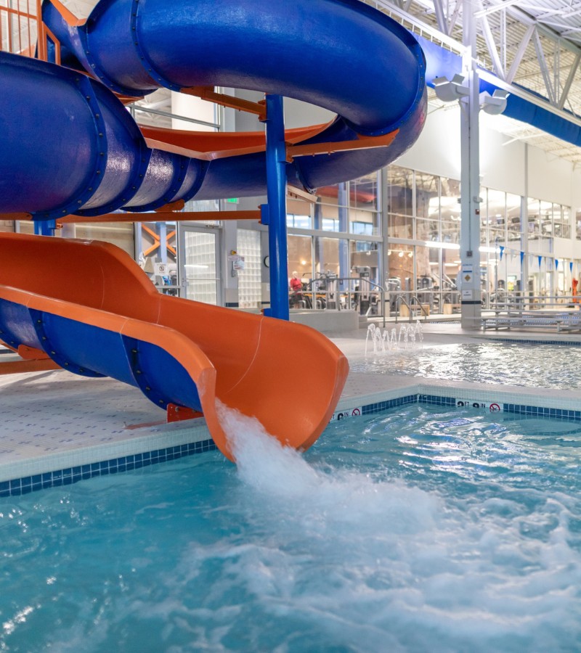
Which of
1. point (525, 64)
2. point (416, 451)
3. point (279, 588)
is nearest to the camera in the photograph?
point (279, 588)

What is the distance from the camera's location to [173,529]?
242cm

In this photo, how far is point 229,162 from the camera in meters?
5.04

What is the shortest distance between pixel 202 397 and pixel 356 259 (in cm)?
1384

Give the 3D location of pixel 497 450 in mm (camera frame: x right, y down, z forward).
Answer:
(1189, 714, 3400)

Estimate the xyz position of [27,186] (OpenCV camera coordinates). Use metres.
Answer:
(-1.44, -0.77, 3.25)

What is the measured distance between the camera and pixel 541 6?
11.1m

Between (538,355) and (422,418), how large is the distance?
3706 millimetres

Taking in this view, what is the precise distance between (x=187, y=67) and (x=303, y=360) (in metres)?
1.67

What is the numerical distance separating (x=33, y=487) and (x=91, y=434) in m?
0.52

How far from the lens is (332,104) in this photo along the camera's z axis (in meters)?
3.30

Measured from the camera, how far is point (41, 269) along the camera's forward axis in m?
4.65

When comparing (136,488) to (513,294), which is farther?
(513,294)

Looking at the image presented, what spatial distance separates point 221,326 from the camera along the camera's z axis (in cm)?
377

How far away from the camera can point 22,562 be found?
6.95 ft

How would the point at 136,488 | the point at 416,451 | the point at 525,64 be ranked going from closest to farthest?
the point at 136,488
the point at 416,451
the point at 525,64

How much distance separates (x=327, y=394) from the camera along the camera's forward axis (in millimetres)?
3162

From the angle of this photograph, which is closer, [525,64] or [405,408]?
[405,408]

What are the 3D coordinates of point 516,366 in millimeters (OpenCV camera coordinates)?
(2308, 411, 6051)

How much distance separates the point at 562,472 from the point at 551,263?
2184 centimetres

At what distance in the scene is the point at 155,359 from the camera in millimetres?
3096

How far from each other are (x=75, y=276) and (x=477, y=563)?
12.1 ft

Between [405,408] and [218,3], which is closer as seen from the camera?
[218,3]
